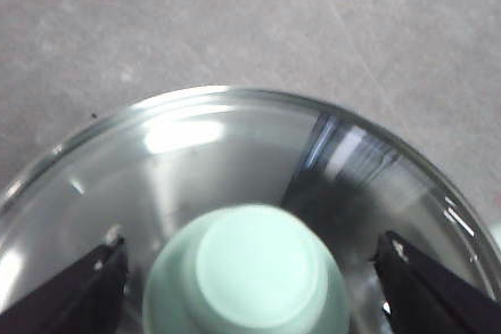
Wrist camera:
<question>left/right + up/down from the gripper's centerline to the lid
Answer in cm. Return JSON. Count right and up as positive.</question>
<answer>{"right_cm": -1.6, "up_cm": 0.1}</answer>
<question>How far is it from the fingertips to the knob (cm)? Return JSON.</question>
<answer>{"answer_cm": 1.9}</answer>
